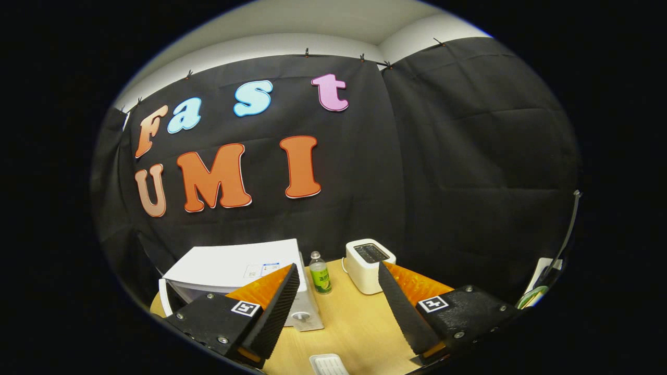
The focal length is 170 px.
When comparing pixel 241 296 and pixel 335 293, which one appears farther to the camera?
pixel 335 293

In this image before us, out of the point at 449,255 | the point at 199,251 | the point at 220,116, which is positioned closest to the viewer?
the point at 199,251

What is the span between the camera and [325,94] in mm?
764

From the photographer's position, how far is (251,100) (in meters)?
0.63

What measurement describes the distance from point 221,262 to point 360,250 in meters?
0.47

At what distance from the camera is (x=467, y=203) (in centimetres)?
59.9

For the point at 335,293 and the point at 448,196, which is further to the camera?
the point at 448,196

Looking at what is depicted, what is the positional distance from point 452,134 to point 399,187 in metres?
0.47

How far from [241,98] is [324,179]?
0.65m

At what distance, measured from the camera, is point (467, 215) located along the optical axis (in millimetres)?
598

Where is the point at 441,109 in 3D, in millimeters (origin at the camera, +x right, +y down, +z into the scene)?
(552, -484, 628)

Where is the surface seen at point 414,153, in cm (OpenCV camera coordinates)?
(45.7, -24.6, 85.4)

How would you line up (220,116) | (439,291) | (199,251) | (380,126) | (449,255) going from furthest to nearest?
1. (380,126)
2. (449,255)
3. (220,116)
4. (199,251)
5. (439,291)

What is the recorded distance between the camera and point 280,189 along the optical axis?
2.416 feet

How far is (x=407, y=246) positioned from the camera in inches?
37.59

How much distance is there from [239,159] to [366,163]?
2.097 feet

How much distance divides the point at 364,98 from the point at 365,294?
1.12 metres

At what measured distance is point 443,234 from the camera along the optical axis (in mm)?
720

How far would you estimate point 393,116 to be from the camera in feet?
3.02

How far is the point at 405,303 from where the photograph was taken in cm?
7.3

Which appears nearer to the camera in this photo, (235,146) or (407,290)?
(407,290)

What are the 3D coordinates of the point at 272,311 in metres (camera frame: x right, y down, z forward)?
(-0.038, 0.082, 0.071)

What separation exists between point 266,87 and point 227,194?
2.085ft
